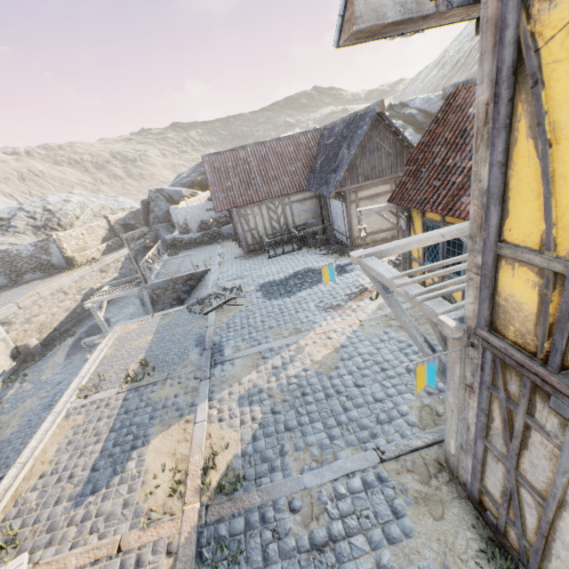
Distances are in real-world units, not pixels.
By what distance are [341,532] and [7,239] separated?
120 ft

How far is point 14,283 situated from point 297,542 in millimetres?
31233

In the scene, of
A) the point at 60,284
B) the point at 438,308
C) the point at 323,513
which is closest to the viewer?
the point at 438,308

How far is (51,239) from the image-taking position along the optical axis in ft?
80.0

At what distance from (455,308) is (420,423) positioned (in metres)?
3.01

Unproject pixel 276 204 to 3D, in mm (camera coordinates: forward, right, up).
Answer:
(16719, -444, 4728)

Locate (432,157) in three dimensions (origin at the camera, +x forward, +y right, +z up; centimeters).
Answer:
(829, 431, 369)

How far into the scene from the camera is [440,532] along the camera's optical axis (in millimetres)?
3947

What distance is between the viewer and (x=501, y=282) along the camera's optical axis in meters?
2.58

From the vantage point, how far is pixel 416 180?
335 inches

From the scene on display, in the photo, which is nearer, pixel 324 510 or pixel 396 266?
pixel 324 510

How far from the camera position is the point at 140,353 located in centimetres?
997

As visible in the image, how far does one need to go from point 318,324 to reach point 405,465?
15.6ft

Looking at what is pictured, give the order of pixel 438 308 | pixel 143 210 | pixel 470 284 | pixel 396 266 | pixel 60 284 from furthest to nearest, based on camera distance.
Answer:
pixel 143 210
pixel 60 284
pixel 396 266
pixel 438 308
pixel 470 284

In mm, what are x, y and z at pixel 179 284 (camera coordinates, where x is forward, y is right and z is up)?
(17000, -6295, -27)

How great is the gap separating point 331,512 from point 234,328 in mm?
6463

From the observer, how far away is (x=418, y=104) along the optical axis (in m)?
27.6

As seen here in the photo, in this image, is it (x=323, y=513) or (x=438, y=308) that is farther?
(x=323, y=513)

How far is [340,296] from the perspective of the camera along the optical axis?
412 inches

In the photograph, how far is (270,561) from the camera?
4.06 meters

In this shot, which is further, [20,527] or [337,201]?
[337,201]

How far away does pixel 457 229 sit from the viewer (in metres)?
5.98

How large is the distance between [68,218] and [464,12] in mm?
38878
